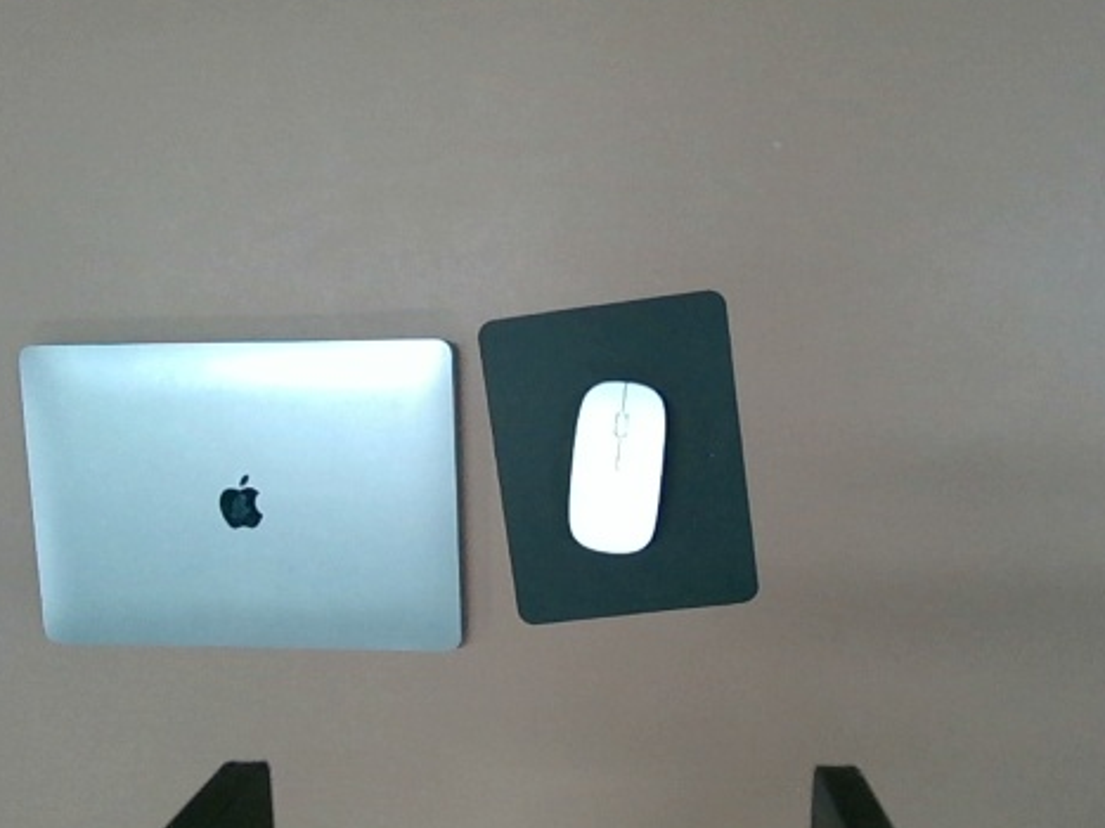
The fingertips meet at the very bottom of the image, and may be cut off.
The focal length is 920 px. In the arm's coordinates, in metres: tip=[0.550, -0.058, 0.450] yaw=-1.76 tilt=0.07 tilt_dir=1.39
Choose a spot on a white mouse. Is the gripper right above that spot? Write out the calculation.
White mouse: at (621, 427)
Going straight down, the gripper lands at: (631, 503)
Error right in the picture ≈ -0.006 m
Error up in the picture ≈ 0.050 m
Picture right, in the arm's axes = (cos(yaw), sin(yaw)) = (cos(-1.76), sin(-1.76)) = (-0.188, -0.982)
Picture up, in the arm's axes = (-sin(yaw), cos(yaw)) = (0.982, -0.188)
Move = error right × picture right + error up × picture up = -0.006 × (-0.188, -0.982) + 0.050 × (0.982, -0.188) = (0.050, -0.004) m
Goal = tip + move = (0.550, -0.058) + (0.050, -0.004) = (0.600, -0.062) m
Length of the move = √(0.050² + (-0.004)²) = 0.050 m
Lined up (within 0.02 m)? 0.050 ≥ 0.02, so no
